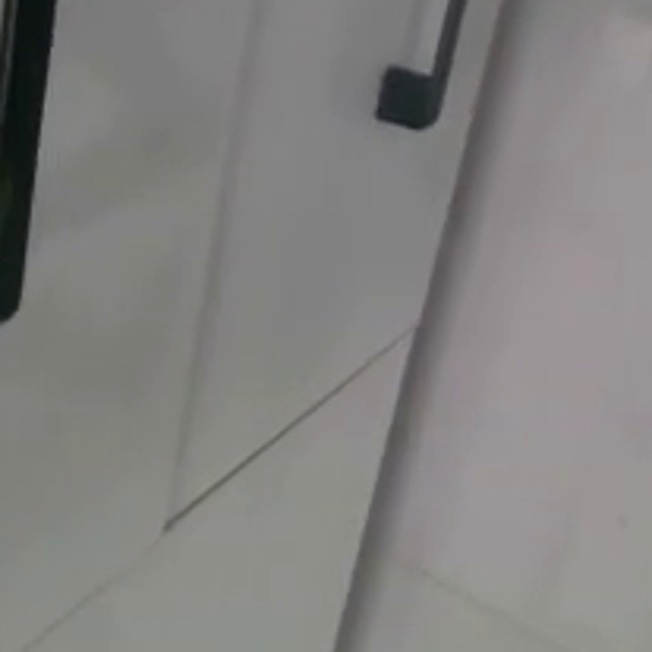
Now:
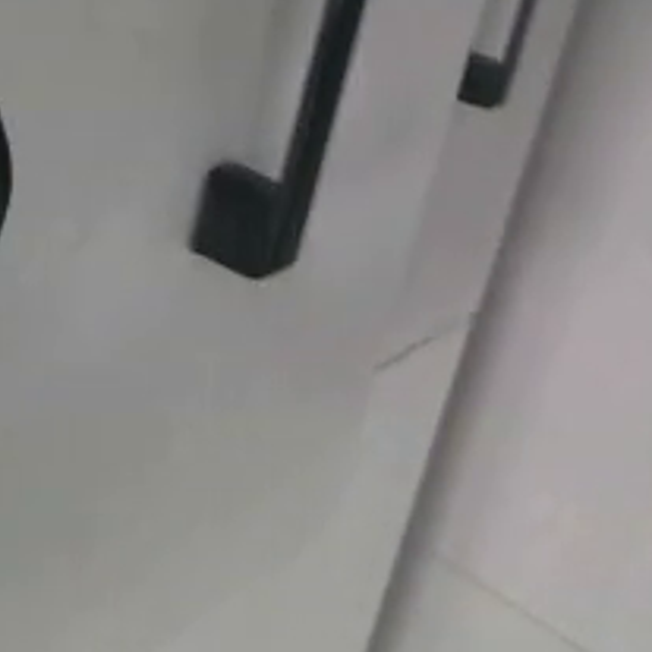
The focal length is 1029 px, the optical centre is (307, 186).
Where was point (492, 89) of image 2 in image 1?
[424, 106]
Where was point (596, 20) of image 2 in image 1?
[524, 1]
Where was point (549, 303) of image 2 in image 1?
[493, 297]
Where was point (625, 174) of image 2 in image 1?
[562, 161]
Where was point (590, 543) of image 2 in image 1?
[549, 535]
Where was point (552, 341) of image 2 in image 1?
[498, 335]
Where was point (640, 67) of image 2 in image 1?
[572, 49]
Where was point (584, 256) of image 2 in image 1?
[525, 247]
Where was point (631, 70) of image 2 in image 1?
[563, 52]
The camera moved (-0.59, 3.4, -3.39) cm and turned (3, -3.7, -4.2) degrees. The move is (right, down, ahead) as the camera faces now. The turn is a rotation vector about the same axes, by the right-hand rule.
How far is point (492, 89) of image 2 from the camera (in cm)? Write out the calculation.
Same point in image 1: (424, 106)
Lens distortion: small
Without the rotation = (424, 106) rotated by (-3, 3.7, 4.2) degrees = (495, 171)
Parallax in y = 171 − 89 = 82 px
Pixels from centre = 171 − 186 = -15 px
Depth = (focal length × move down − pixels from centre × move ahead) / parallax = (1029 × 3.4 − (-15) × (-3.39)) / 82 = (3498.6 − 50.85) / 82 = 3447.75 / 82 = 42.0 cm
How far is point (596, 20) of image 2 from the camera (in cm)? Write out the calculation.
Same point in image 1: (524, 1)
Lens distortion: small
Without the rotation = (524, 1) rotated by (-3, 3.7, 4.2) degrees = (604, 72)
Parallax in y = 72 − 20 = 52 px
Pixels from centre = 72 − 186 = -114 px
Depth = (focal length × move down − pixels from centre × move ahead) / parallax = (1029 × 3.4 − (-114) × (-3.39)) / 52 = (3498.6 − 386.46) / 52 = 3112.14 / 52 = 59.8 cm
